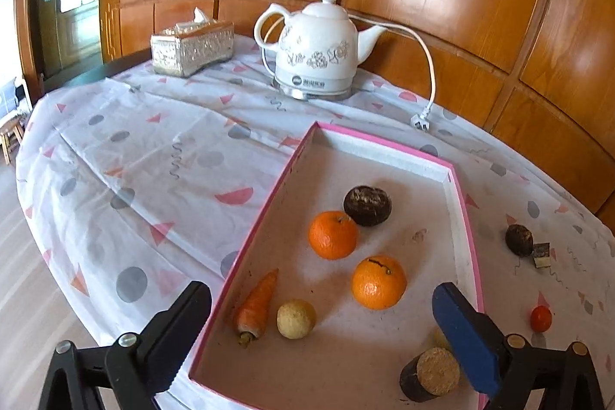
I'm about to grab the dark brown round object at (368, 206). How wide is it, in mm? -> Around 46 mm.
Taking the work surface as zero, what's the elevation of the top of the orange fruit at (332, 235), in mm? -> Around 39 mm.
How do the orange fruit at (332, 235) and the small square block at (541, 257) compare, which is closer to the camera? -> The orange fruit.
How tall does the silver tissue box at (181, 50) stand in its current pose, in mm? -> Around 98 mm.
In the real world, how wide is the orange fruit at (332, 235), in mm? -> Around 38 mm.
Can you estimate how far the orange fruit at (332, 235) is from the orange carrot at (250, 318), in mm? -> Around 86 mm.
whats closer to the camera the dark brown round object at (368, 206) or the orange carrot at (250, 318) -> The orange carrot.
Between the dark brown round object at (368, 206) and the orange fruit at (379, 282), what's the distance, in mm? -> Around 84 mm.
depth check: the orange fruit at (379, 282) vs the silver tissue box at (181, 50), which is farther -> The silver tissue box.
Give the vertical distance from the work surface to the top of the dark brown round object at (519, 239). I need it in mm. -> Around 18 mm.
